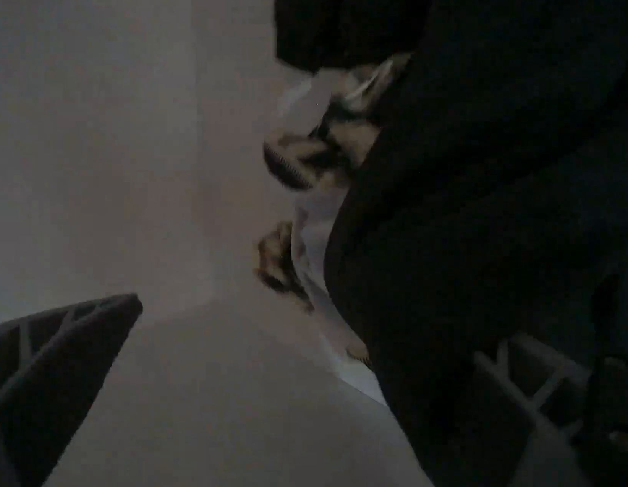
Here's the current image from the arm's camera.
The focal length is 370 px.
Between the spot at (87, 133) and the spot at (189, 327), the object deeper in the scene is the spot at (189, 327).
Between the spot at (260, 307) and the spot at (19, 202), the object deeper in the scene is the spot at (260, 307).
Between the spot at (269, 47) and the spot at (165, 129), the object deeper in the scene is the spot at (165, 129).
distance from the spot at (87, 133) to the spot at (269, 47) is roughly 0.224 m
